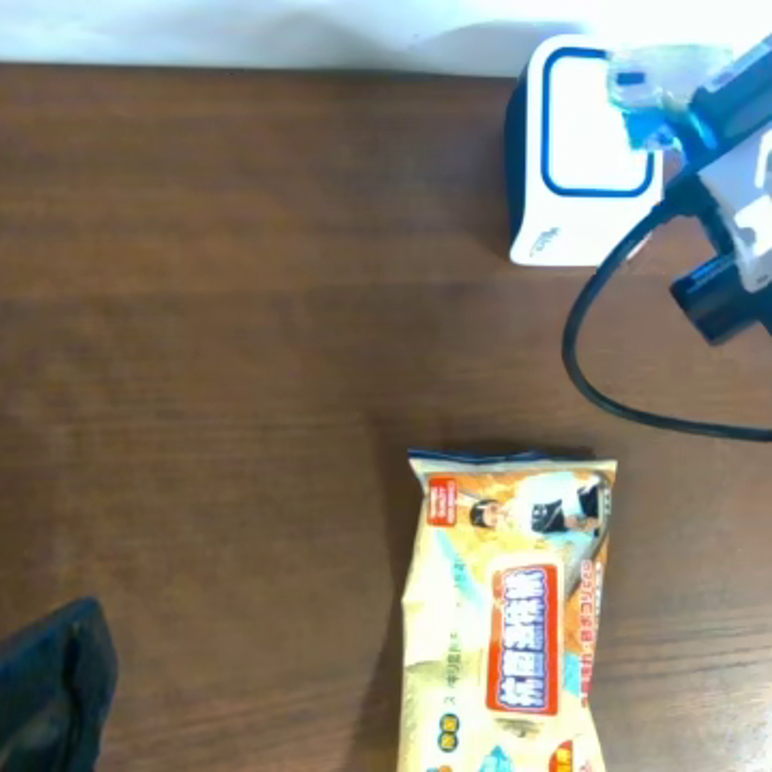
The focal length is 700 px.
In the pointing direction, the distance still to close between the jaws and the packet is 26.0 cm.
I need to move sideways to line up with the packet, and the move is 2.8 cm right.
